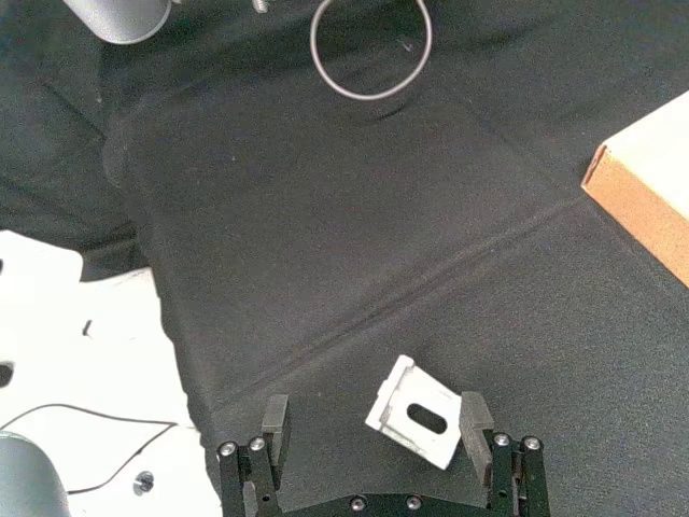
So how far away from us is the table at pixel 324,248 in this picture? about 27.5 cm
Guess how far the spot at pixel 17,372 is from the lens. about 107.9 cm
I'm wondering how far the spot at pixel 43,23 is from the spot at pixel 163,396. about 76.7 cm
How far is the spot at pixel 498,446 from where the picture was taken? about 13.1 cm
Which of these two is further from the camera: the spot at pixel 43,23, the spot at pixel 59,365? the spot at pixel 59,365
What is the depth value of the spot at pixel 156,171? about 32.8 cm
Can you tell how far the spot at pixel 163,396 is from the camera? about 98.7 cm
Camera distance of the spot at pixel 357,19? about 36.3 cm
